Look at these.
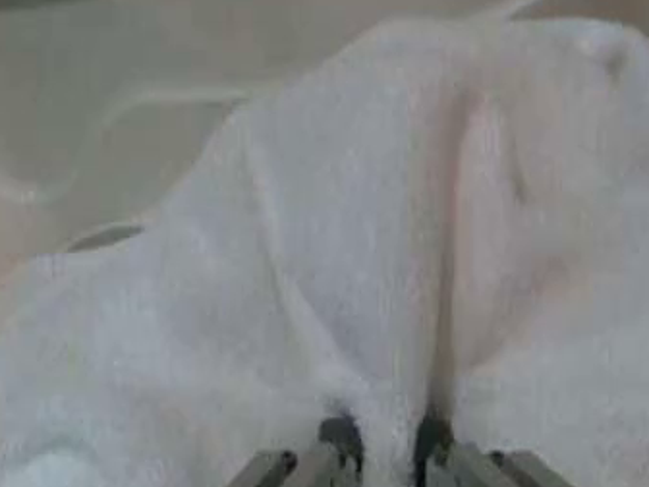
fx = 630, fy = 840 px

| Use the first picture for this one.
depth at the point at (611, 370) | 8.7 in. |
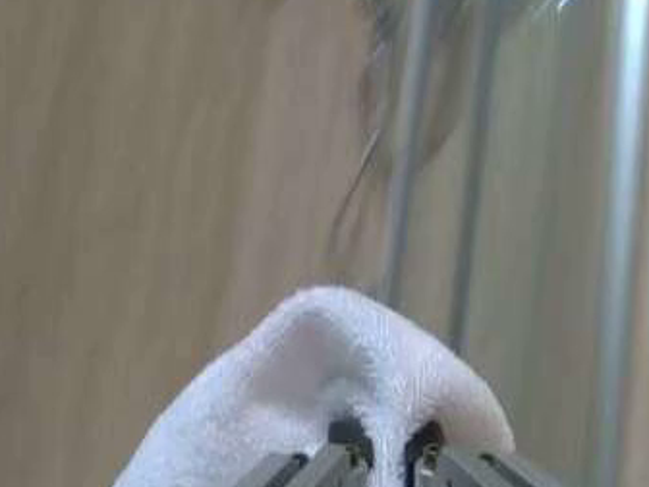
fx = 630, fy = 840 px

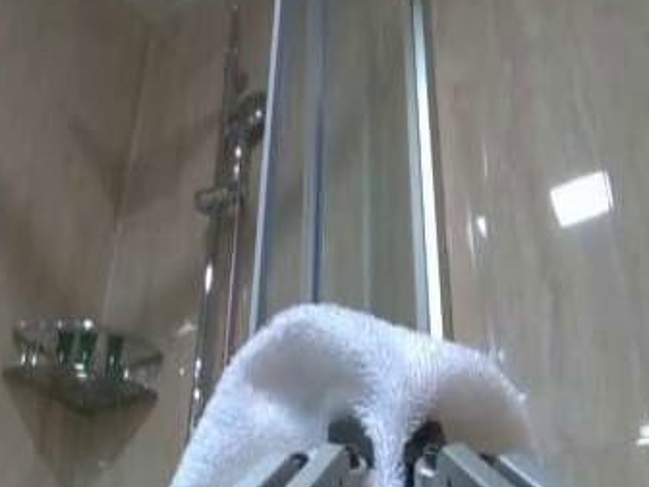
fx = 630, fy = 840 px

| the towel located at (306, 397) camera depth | 8.5 in. |
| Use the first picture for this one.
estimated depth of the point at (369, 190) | 9.0 in. |
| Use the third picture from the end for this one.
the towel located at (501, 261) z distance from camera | 9.0 in. |
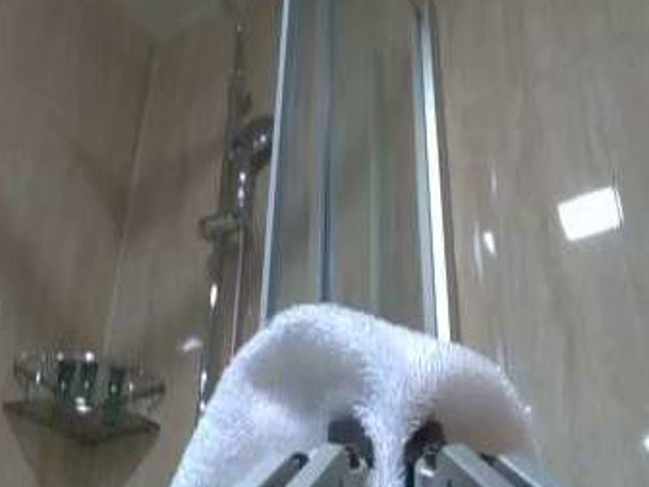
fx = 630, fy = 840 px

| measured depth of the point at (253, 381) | 8.6 in. |
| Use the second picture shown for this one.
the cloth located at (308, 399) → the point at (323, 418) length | 0.3 in. |
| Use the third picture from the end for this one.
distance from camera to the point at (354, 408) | 8.7 in. |
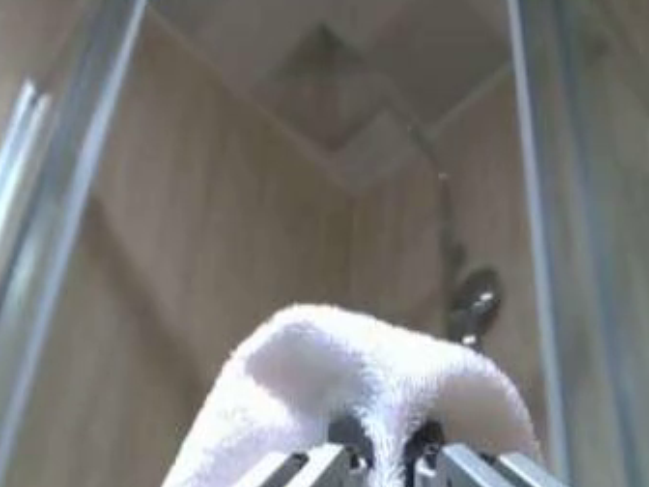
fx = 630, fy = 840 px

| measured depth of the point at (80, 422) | 43.7 in. |
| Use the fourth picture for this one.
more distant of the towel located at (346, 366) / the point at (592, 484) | The point at (592, 484). |
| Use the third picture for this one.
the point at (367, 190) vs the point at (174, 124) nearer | The point at (367, 190). |
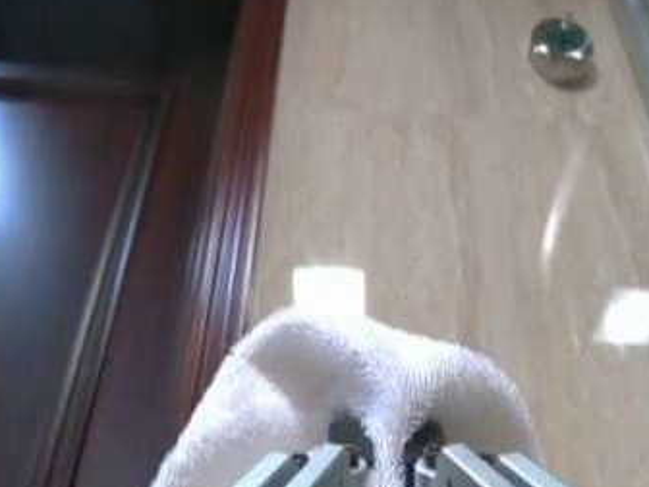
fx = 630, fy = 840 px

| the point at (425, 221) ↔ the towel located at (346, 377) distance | 21.0 in. |
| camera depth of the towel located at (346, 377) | 8.8 in. |
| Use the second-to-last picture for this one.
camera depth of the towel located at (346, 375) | 8.9 in. |
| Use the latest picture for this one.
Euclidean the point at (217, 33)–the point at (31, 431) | 22.7 in. |
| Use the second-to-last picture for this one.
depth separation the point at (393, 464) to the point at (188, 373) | 42.4 in. |
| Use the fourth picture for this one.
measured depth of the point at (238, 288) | 53.1 in. |
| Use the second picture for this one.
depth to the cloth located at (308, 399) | 9.0 in. |
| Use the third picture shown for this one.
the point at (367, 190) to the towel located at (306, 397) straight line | 31.6 in. |
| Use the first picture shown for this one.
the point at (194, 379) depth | 9.3 in. |
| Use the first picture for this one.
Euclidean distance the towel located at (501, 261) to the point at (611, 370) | 1.9 in. |
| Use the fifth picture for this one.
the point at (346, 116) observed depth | 51.7 in. |
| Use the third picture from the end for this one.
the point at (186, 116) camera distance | 65.1 in. |
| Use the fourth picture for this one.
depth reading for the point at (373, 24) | 45.1 in. |
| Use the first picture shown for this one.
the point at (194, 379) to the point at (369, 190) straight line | 3.3 in. |
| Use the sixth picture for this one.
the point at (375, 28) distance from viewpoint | 37.4 in. |
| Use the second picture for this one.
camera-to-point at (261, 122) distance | 26.8 in. |
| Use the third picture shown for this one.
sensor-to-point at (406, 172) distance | 45.3 in. |
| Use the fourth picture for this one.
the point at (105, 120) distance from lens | 64.7 in. |
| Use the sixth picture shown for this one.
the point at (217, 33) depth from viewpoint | 42.3 in. |
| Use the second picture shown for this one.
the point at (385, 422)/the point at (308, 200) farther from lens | The point at (308, 200). |
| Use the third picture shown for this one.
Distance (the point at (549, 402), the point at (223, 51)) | 43.2 in. |
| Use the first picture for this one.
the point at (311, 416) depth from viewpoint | 8.9 in. |
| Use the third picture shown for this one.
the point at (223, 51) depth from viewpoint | 65.4 in. |
